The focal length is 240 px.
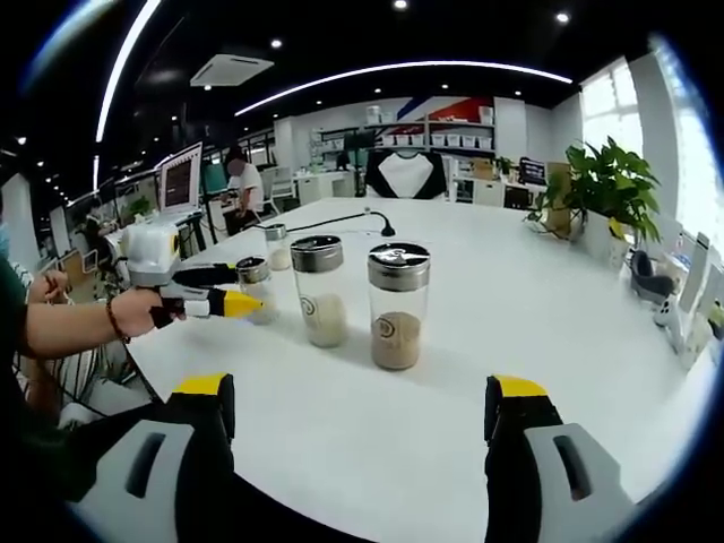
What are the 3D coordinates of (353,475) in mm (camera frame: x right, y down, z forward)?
(-4, 157, 133)

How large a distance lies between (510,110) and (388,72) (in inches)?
103.26

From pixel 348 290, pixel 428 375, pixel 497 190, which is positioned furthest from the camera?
pixel 497 190

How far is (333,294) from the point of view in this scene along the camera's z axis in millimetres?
246

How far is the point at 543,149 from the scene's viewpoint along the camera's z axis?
338.0 centimetres

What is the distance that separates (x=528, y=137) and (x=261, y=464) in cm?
573.0

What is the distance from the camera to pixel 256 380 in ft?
0.735

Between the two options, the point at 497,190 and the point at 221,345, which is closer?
the point at 221,345

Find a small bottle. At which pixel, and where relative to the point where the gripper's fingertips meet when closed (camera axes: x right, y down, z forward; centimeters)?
[277,243], offset (-17.0, -10.8, 31.5)

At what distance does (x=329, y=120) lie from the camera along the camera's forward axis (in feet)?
16.590

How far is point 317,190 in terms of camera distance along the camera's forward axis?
3.433 meters

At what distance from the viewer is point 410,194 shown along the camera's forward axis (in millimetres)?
1279

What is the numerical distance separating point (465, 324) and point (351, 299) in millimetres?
173

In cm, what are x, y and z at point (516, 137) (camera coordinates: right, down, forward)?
(316.5, -269.1, 347.3)

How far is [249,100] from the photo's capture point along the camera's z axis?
3.656 m

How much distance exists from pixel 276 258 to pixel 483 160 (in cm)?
292.7

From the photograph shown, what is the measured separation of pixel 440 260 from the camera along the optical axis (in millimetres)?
467

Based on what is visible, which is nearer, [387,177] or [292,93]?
[387,177]
